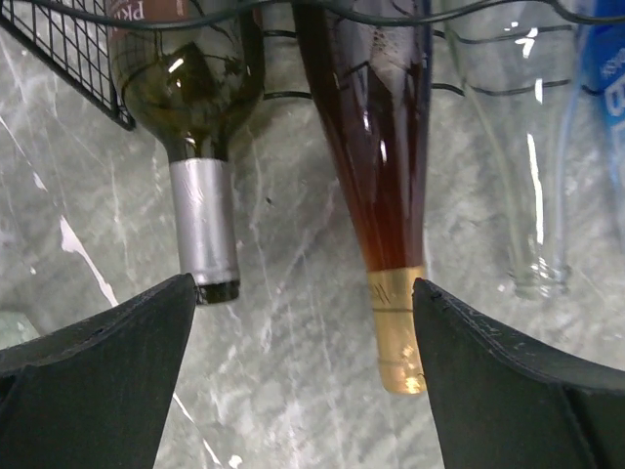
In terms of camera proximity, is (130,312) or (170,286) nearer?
(130,312)

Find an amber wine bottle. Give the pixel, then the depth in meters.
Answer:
[377, 176], 0.206 meters

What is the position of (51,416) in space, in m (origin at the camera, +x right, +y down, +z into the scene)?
(-0.044, 0.031, 0.071)

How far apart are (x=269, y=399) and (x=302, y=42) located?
0.671 ft

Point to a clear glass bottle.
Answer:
(523,147)

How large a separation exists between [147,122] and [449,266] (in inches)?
7.82

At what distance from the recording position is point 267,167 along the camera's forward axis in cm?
26.2

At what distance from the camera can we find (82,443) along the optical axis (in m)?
0.080

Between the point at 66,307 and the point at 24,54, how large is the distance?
149 mm

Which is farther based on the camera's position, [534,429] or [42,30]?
[42,30]

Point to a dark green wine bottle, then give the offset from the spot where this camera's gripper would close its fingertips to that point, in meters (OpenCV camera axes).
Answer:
[201, 225], offset (-0.048, -0.023, 0.048)

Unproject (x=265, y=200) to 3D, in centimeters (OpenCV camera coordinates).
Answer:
(-2.9, -2.1, 26.2)

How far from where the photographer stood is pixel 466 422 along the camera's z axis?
93mm

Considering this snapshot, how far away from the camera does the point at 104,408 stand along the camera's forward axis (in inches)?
3.48

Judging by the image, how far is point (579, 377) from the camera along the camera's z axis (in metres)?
0.065

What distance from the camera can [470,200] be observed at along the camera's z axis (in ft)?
0.917

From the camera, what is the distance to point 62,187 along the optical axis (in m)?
0.246

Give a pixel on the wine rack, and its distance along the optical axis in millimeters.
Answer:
(64, 50), 249 millimeters

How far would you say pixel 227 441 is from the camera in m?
0.253

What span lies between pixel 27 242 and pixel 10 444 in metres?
0.217

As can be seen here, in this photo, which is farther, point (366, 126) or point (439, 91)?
point (439, 91)
